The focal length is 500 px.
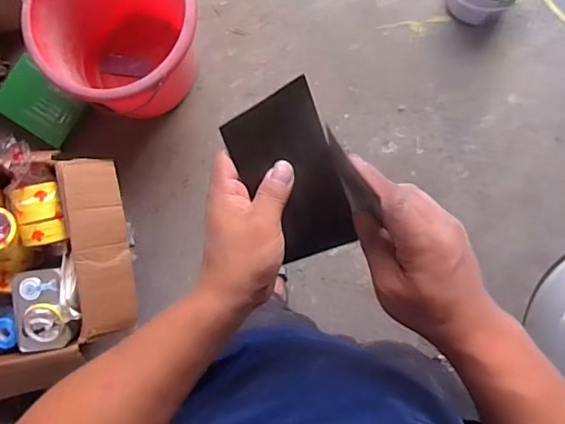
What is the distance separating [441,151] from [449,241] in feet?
3.90

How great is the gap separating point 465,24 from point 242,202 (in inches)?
50.19

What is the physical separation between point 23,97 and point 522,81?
137.9 centimetres

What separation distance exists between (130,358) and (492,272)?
131.8 centimetres

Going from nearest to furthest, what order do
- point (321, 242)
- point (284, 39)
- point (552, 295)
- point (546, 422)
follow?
point (546, 422) → point (321, 242) → point (552, 295) → point (284, 39)

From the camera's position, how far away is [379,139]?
1.44 metres

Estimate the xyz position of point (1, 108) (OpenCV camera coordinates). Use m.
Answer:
(-0.801, -0.293, 1.324)

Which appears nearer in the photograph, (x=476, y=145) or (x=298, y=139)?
(x=298, y=139)

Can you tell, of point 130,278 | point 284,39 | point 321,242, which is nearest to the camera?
point 321,242

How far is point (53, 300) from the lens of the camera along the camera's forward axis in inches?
41.39

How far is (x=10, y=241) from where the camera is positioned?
998 mm

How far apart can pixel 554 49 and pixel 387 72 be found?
17.25 inches

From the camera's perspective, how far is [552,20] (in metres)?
1.43

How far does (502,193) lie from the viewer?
146.5 centimetres

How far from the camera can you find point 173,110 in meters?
1.37

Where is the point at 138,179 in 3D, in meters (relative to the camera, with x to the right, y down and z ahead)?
(-0.416, -0.094, 1.380)

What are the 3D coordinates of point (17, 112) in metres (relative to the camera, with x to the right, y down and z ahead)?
(-0.748, -0.280, 1.317)

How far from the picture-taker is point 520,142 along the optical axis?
57.25 inches

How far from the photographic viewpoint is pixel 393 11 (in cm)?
141.7

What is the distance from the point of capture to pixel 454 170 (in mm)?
1471

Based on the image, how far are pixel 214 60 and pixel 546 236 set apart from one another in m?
1.04

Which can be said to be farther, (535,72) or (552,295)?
(535,72)

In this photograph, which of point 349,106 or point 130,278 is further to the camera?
point 349,106
